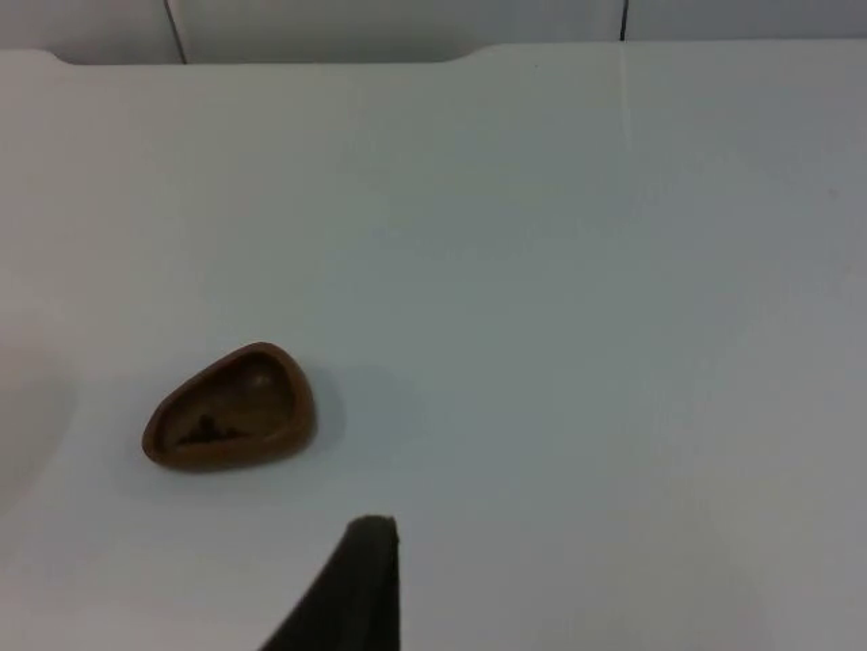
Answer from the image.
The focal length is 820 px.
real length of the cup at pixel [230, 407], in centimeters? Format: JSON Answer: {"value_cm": 9.3}
